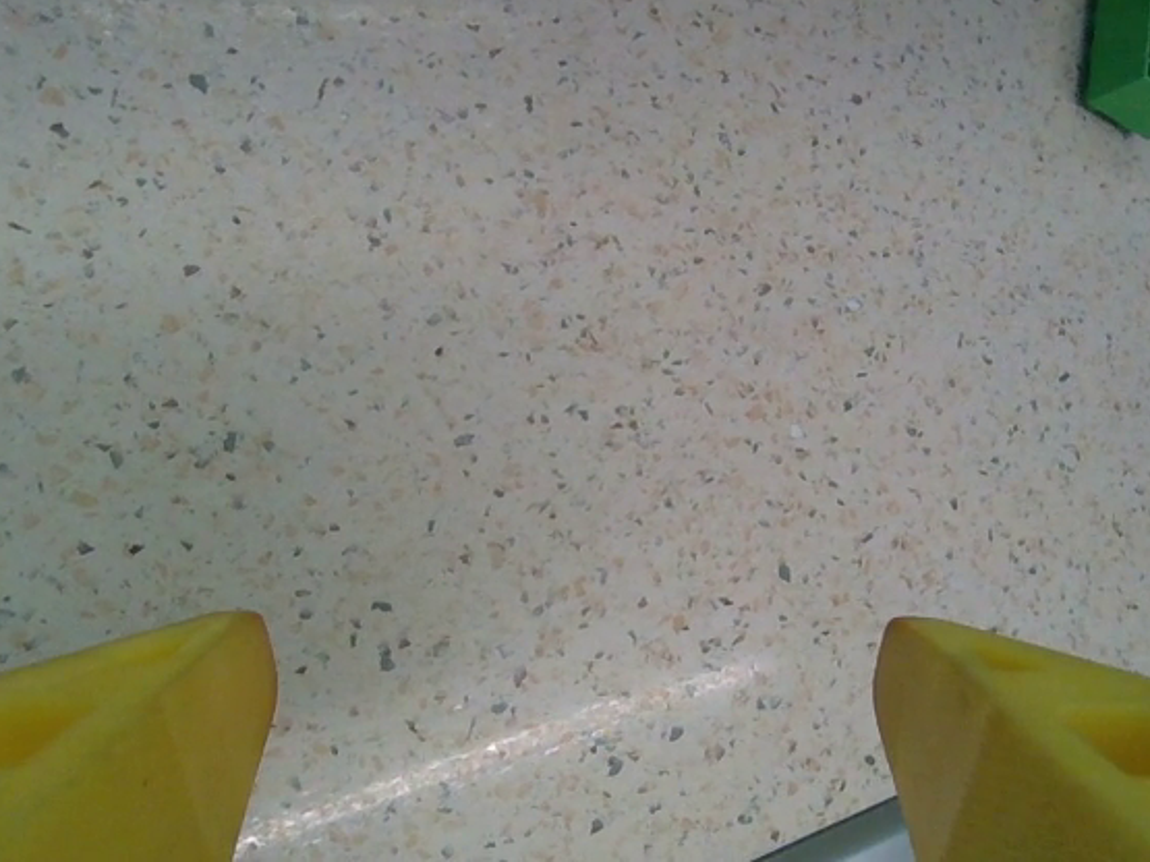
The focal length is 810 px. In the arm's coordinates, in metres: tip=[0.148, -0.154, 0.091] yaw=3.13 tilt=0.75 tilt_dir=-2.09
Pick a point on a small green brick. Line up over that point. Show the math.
Small green brick: at (1148, 65)
Where the gripper would land: (410, 589)
Offset right in the image ≈ 0.233 m
Offset up in the image ≈ 0.160 m
Image right, in the arm's axes = (cos(yaw), sin(yaw)) = (cos(3.13), sin(3.13)) = (-1.000, 0.012)
Image up, in the arm's axes = (-sin(yaw), cos(yaw)) = (-0.012, -1.000)
Move = offset right × image right + offset up × image up = 0.233 × (-1.000, 0.012) + 0.160 × (-0.012, -1.000) = (-0.235, -0.157) m
Goal = tip + move = (0.148, -0.154) + (-0.235, -0.157) = (-0.087, -0.311) m
Length of the move = √((-0.235)² + (-0.157)²) = 0.283 m
Already lined up (within 0.02 m)? 0.283 ≥ 0.02, so no
